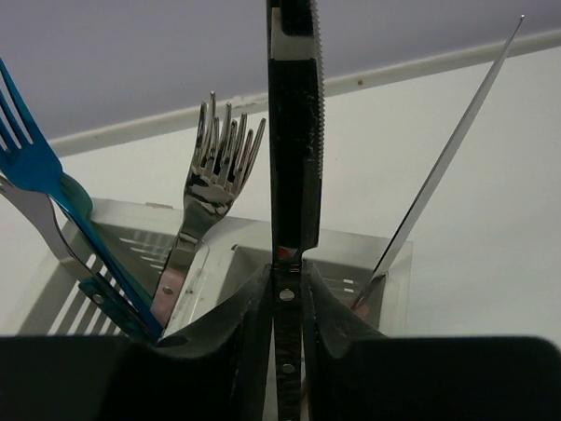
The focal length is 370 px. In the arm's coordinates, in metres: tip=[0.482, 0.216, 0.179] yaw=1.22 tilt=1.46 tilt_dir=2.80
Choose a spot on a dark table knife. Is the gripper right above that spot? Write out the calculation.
Dark table knife: at (294, 67)
Where the gripper would land: (326, 362)
Gap right in the picture ≈ 0.018 m (measured in the arm's xy plane; from this camera angle, the point appears left of the landing spot)
Gap up in the picture ≈ 0.012 m
Picture right, in the arm's axes = (cos(yaw), sin(yaw)) = (cos(1.22), sin(1.22)) = (0.344, 0.939)
Picture up, in the arm's axes = (-sin(yaw), cos(yaw)) = (-0.939, 0.344)
Move = gap right × picture right + gap up × picture up = 0.018 × (0.344, 0.939) + 0.012 × (-0.939, 0.344) = (-0.005, 0.021) m
New position = tip + move = (0.482, 0.216) + (-0.005, 0.021) = (0.477, 0.237) m
Distance to move = √((-0.005)² + 0.021²) = 0.022 m
Lined up (within 0.02 m)? 0.022 ≥ 0.02, so no
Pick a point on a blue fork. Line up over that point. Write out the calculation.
Blue fork: at (30, 163)
Where the gripper would land: (326, 362)
Gap right in the picture ≈ -0.118 m
Gap up in the picture ≈ 0.054 m
Picture right, in the arm's axes = (cos(yaw), sin(yaw)) = (cos(1.22), sin(1.22)) = (0.344, 0.939)
Picture up, in the arm's axes = (-sin(yaw), cos(yaw)) = (-0.939, 0.344)
Move = gap right × picture right + gap up × picture up = -0.118 × (0.344, 0.939) + 0.054 × (-0.939, 0.344) = (-0.091, -0.092) m
New position = tip + move = (0.482, 0.216) + (-0.091, -0.092) = (0.391, 0.124) m
Distance to move = √((-0.091)² + (-0.092)²) = 0.129 m
Lined up already (within 0.02 m)? 0.129 ≥ 0.02, so no
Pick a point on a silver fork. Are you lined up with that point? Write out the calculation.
Silver fork: at (34, 205)
Where the gripper would land: (326, 362)
Gap right in the picture ≈ -0.124 m
Gap up in the picture ≈ 0.042 m
Picture right, in the arm's axes = (cos(yaw), sin(yaw)) = (cos(1.22), sin(1.22)) = (0.344, 0.939)
Picture up, in the arm's axes = (-sin(yaw), cos(yaw)) = (-0.939, 0.344)
Move = gap right × picture right + gap up × picture up = -0.124 × (0.344, 0.939) + 0.042 × (-0.939, 0.344) = (-0.082, -0.102) m
New position = tip + move = (0.482, 0.216) + (-0.082, -0.102) = (0.400, 0.114) m
Distance to move = √((-0.082)² + (-0.102)²) = 0.131 m
Lined up (within 0.02 m)? 0.131 ≥ 0.02, so no
